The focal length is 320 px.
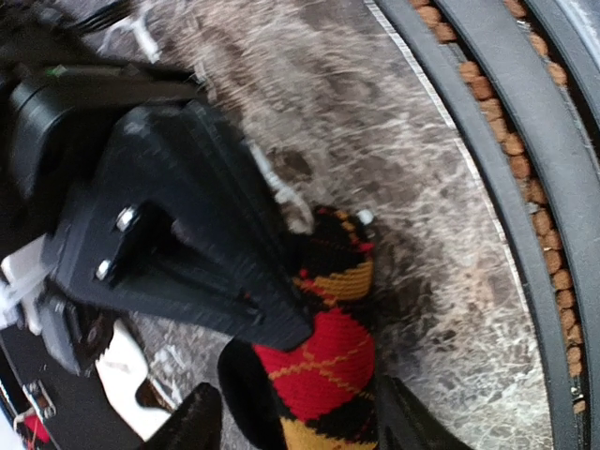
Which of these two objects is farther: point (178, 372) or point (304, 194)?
point (178, 372)

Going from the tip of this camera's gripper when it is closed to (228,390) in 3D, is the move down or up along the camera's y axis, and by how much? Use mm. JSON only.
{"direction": "down", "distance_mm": 27}

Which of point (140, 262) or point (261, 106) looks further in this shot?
point (261, 106)

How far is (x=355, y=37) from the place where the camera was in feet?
0.33

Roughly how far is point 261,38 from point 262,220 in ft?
0.25

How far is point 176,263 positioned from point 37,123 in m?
0.07

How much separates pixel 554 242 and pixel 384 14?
10.0 cm

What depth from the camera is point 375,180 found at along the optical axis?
107 mm

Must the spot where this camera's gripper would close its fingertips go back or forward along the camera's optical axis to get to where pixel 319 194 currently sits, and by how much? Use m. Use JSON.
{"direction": "forward", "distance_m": 0.025}

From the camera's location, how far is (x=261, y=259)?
86mm

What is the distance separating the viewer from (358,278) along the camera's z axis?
0.10 m

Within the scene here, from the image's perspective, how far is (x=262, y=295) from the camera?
90 mm

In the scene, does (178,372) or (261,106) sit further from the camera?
(178,372)

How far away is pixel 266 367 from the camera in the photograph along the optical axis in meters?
0.10

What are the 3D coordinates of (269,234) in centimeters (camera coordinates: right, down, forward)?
(-0.7, 0.2, 9.5)

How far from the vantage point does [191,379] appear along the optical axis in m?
0.17

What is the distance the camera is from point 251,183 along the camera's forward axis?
9.7cm

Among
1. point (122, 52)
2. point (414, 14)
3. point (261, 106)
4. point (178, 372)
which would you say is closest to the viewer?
point (414, 14)

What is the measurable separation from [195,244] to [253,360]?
0.269 ft

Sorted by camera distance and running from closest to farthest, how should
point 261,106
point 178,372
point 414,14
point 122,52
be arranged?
1. point 414,14
2. point 261,106
3. point 122,52
4. point 178,372

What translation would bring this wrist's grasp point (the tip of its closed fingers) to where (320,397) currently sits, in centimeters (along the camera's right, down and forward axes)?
(0.7, 0.2, 0.3)

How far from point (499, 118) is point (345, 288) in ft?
0.25

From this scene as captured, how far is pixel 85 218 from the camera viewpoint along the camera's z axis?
72 millimetres

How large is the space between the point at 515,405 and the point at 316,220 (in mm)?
113

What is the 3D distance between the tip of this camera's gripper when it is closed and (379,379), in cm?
4.5

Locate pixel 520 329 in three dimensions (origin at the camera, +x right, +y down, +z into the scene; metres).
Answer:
(0.083, 0.037, 0.092)

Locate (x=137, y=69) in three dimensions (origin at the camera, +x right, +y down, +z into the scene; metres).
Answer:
(-0.047, -0.048, 0.082)
